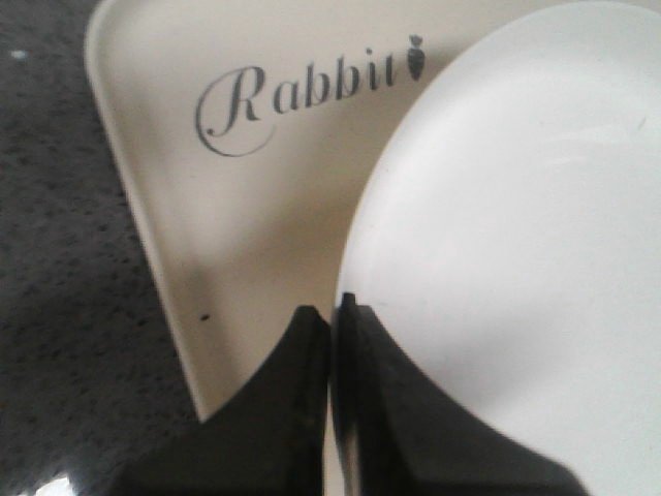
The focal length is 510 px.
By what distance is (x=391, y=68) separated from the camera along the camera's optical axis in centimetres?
20.8

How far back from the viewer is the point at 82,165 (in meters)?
0.169

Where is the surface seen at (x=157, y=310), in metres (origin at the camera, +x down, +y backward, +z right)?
(0.028, -0.169, -0.058)

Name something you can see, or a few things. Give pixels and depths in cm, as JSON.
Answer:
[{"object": "plate", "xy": [516, 227], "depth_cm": 17.1}, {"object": "tray", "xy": [258, 207], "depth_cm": 18.3}]

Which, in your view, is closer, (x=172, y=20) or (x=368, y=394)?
(x=368, y=394)

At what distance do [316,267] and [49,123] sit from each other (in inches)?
4.01

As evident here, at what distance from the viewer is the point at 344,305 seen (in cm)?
12.2

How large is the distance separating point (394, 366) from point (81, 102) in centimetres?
14.3

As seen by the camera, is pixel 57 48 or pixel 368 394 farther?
pixel 57 48

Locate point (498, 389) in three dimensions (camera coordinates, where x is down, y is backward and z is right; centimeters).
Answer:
(5.5, -17.0, 5.6)

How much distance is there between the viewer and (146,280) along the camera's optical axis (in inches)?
6.67

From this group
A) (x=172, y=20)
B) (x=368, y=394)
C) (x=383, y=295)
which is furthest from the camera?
(x=172, y=20)

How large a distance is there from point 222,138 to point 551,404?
0.148 metres

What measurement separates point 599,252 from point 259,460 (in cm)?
16.1

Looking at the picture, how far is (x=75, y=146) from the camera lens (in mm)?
170

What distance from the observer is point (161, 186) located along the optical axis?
17.2 cm

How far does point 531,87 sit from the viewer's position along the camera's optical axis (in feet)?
0.553

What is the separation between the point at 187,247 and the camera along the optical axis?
17.2 centimetres
